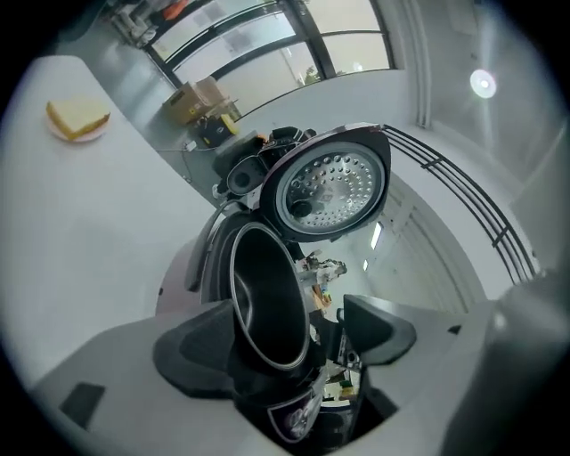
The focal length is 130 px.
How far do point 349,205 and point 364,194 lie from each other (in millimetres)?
42

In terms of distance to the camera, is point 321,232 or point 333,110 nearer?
point 321,232

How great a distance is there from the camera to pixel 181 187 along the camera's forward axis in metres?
0.313

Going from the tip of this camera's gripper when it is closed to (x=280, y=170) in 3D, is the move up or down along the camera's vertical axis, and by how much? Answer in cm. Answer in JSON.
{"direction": "up", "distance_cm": 14.7}

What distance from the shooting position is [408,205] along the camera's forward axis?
61.76 inches

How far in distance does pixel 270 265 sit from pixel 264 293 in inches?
2.75

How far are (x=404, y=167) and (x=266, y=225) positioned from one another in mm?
2350

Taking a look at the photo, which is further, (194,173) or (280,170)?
(194,173)

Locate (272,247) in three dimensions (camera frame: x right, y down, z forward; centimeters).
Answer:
(-3.1, 3.6, 28.8)

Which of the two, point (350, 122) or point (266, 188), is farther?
point (350, 122)

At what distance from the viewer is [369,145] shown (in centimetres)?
16.9

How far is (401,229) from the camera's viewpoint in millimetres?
2089

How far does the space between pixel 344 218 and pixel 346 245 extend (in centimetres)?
577.9

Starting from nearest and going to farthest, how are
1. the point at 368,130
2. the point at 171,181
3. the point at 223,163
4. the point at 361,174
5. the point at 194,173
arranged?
the point at 368,130 → the point at 361,174 → the point at 171,181 → the point at 194,173 → the point at 223,163

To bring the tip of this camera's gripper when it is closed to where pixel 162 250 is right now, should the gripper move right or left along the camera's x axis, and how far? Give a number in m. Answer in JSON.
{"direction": "left", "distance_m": 0.252}

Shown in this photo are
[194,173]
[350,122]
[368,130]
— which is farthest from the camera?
[350,122]

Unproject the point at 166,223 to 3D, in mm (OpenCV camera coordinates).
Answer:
(-265, -16, 237)

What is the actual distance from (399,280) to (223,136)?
4.846m

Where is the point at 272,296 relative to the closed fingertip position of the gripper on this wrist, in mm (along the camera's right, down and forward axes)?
(-44, 102, 189)

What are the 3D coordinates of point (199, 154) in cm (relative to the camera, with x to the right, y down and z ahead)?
(-128.5, -110.9, 159.6)

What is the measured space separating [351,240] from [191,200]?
615.3 centimetres

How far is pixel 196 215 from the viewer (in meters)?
0.338

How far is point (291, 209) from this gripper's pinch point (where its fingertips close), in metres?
0.198

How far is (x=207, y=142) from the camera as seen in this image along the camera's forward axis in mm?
1856

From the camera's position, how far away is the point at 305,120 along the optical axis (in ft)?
7.174

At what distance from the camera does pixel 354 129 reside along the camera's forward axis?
0.492ft

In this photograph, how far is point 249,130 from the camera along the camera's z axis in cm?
217.0
